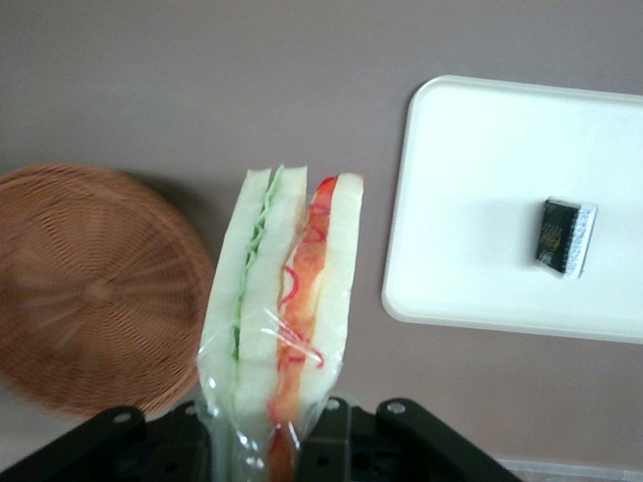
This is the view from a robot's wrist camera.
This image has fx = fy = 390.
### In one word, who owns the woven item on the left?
Unknown

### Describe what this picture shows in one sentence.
A gripper is at a plastic-wrapped sandwich above a grey surface, with a round brown wicker basket on the left and a white tray holding a small dark and silvery item on the right.

### Tell me how far it is between the spot at pixel column 170, row 145 and the spot at pixel column 403, row 313. Measure in centimetres.
32.3 cm

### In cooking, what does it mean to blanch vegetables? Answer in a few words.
Briefly boiling, then cooling them quickly

### closest to cam between the spot at pixel column 53, row 173 and the spot at pixel column 99, row 284?
the spot at pixel column 53, row 173

### Estimate how far from the lens the wrapped sandwich @ column 283, row 322 is. Measure in centimetres.
11.0 cm

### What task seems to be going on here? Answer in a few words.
Picking up or moving a sandwich

